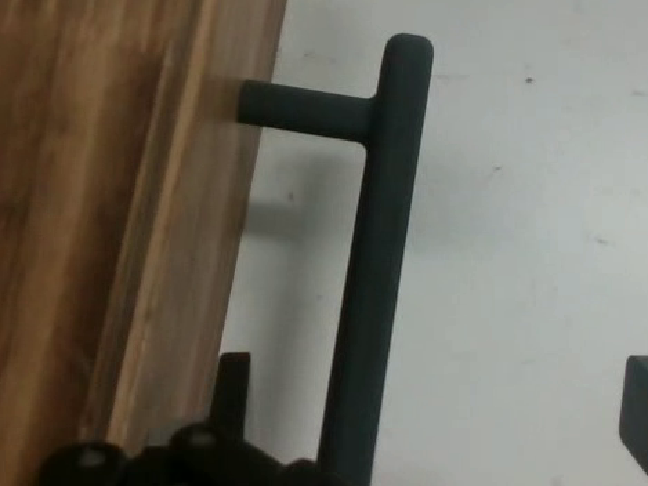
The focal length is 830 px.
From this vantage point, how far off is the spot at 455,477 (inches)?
about 11.7 in
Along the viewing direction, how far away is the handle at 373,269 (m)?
about 0.234 m
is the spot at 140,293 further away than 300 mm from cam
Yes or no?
no
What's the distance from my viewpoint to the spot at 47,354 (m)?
about 0.166 m
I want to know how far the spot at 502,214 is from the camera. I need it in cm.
about 31.8 cm
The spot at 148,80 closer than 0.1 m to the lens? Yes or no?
no
